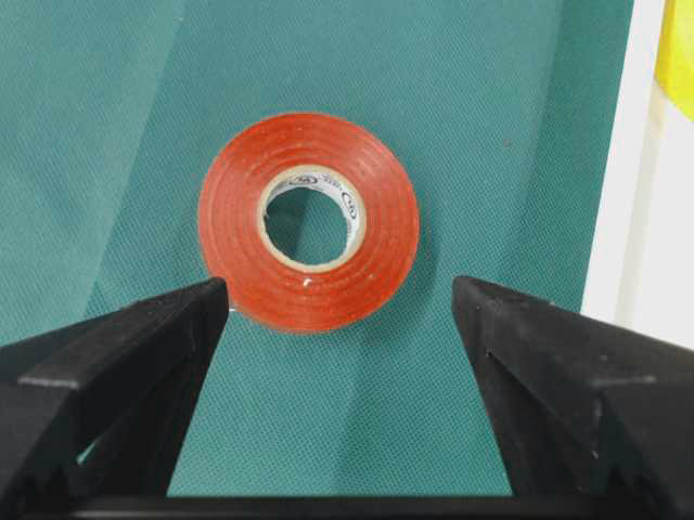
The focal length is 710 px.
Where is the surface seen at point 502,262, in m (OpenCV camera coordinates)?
(0.060, -0.003, 0.263)

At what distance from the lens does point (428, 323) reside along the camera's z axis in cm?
25.4

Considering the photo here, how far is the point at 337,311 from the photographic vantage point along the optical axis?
0.230m

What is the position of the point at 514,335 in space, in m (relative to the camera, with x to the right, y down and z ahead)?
(0.028, 0.011, 0.117)

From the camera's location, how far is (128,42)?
25.2 cm

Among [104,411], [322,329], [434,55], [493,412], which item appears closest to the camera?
[104,411]

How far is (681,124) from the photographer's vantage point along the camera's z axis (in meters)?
0.287

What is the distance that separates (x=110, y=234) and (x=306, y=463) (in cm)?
10.1

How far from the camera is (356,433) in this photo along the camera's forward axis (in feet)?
0.791

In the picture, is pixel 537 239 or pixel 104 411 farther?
pixel 537 239

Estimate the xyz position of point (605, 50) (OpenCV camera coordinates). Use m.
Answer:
(0.108, -0.091, 0.289)

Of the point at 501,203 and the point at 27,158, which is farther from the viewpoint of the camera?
the point at 501,203

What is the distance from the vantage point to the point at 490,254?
10.36 inches

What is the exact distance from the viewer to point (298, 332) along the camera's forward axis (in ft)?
0.752

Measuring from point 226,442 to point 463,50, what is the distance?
0.568 ft

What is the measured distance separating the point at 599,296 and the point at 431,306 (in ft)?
0.194

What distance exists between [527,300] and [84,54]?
0.191 metres

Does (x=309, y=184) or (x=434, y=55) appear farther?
(x=434, y=55)

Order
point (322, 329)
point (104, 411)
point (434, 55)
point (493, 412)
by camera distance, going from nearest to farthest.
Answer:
point (104, 411)
point (493, 412)
point (322, 329)
point (434, 55)

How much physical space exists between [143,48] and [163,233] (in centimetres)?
6.9

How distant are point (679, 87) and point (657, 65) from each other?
1.3cm

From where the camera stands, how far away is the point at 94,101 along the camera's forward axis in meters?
0.246

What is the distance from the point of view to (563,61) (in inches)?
11.21
